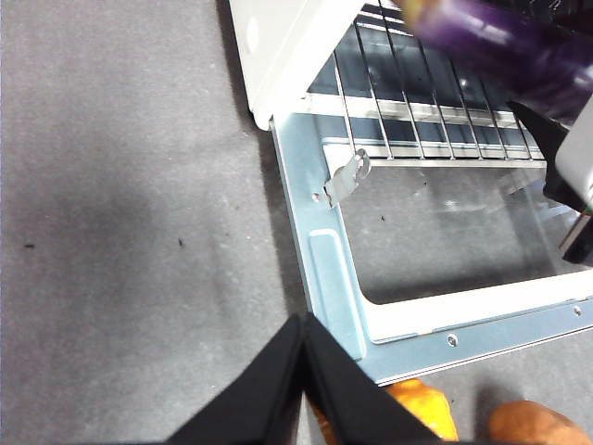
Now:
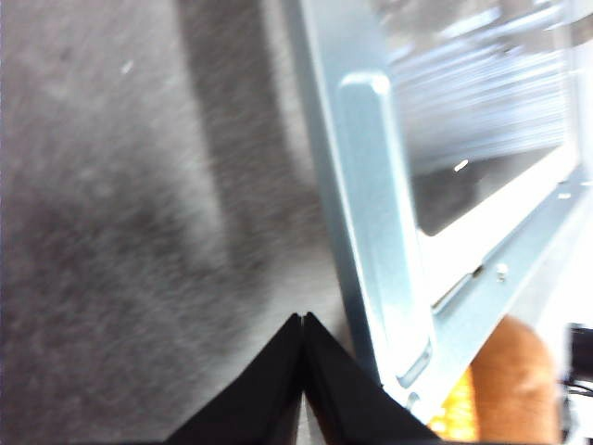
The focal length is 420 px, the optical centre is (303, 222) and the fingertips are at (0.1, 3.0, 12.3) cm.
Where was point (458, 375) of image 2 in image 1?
[392, 376]
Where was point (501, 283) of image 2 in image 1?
[452, 346]
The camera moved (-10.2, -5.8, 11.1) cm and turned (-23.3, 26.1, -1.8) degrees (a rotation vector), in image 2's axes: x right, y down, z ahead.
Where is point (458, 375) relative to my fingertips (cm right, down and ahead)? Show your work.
Same point in image 1: (392, 376)
Lens distortion: small
Corrected for the turn = (392, 376) rotated by (23.3, -26.1, 1.8) degrees = (193, 196)
Shift in x = 193 − 458 = -265 px
Pixels from centre = 193 − 303 = -110 px
Depth = (focal length × move right − pixels from centre × move ahead) / shift = (420 × (-10.2) − (-110) × 11.1) / (-265) = (-4284 − (-1221)) / (-265) = -3063 / (-265) = 11.6 cm
Right of the camera = (x − centre x) × depth / focal length = (458 − 303) × 11.6 / 420 = 4.3 cm
Down from the camera = (y − centre y) × depth / focal length = (375 − 222) × 11.6 / 420 = 4.2 cm
From the fingertips = (right, down, depth) − fingertips = (4.3, 4.2, 11.6) − (0.1, 3.0, 12.3) = (4.2, 1.2, -0.7) cm
Is that point where the fingertips would close? maybe
